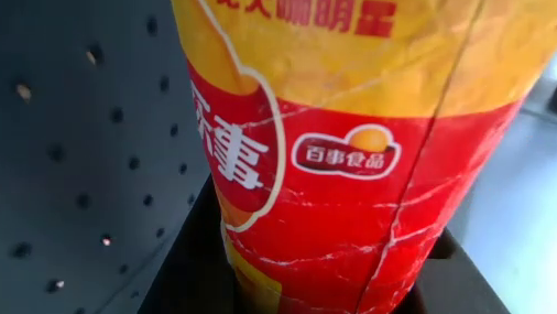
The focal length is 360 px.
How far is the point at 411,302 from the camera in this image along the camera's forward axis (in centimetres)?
7.5

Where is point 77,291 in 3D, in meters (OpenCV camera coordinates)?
(-0.081, 0.054, 0.144)

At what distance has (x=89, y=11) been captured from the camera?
109 millimetres

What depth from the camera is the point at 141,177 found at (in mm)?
153

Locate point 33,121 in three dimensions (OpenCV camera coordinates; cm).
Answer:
(-7.1, -1.0, 10.5)

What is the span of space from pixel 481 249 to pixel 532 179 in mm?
123

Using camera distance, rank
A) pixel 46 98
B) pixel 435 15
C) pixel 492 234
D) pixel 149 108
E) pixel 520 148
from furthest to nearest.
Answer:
pixel 520 148
pixel 492 234
pixel 149 108
pixel 46 98
pixel 435 15

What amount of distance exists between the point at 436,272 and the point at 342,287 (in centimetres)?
2.5

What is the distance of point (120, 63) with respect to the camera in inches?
4.90

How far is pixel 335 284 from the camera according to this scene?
0.066 m

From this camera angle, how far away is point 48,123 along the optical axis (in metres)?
0.110

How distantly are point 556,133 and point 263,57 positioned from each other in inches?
19.39

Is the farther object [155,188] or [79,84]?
[155,188]

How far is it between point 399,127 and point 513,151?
0.414 meters

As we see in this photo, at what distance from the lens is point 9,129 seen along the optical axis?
10.0 centimetres

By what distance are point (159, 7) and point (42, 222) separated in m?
0.084

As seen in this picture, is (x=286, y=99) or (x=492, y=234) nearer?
(x=286, y=99)

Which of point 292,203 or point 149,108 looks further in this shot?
point 149,108

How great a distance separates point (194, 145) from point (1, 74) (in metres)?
0.092

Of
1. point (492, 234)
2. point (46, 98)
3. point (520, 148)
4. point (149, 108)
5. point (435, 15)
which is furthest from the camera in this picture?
point (520, 148)

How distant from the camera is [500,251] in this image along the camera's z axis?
28.3cm

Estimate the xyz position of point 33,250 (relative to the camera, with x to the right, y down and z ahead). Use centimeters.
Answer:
(-8.2, 3.1, 12.0)

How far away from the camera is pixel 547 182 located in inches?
13.81
